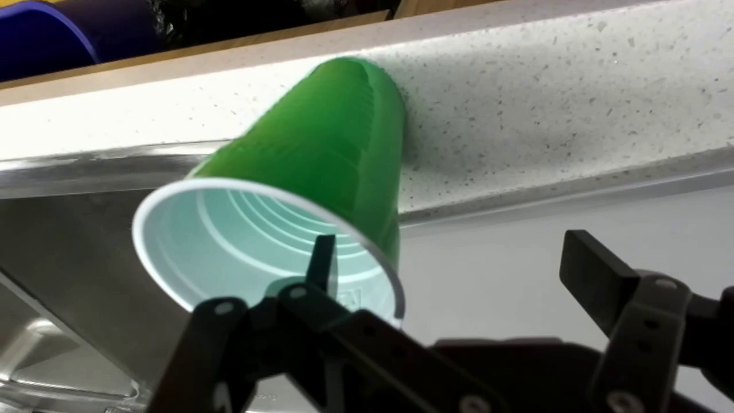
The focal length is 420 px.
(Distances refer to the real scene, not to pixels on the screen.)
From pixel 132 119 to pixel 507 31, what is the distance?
0.733 feet

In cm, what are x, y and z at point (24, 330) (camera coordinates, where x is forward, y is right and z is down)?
(79.2, -65.4, 24.4)

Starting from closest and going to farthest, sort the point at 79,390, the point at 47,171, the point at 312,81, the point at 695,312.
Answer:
the point at 695,312
the point at 312,81
the point at 47,171
the point at 79,390

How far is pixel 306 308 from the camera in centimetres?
10.4

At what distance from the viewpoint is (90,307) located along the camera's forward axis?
1.809 ft

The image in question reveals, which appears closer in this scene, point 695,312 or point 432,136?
point 695,312

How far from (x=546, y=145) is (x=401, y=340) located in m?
0.165

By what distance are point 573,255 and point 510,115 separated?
8.5 centimetres

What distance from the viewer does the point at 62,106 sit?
26.5 cm

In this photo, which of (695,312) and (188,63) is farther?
(188,63)

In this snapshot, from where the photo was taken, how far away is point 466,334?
0.344m

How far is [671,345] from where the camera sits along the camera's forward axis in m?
0.083

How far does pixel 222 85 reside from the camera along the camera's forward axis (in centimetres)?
23.0

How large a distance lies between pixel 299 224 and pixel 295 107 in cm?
6.1

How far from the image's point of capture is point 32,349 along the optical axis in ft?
2.585

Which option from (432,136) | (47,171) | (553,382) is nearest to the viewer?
(553,382)

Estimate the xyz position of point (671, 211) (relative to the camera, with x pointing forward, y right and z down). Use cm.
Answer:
(22.2, 16.0, 0.5)

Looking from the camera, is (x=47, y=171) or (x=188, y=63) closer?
(x=188, y=63)

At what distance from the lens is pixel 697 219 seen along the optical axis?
0.733ft

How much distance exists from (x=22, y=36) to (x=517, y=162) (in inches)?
29.47

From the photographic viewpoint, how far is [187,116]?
0.821 ft

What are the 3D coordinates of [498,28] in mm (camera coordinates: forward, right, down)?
(183, 56, -76)

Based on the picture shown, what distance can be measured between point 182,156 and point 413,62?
16.5 centimetres
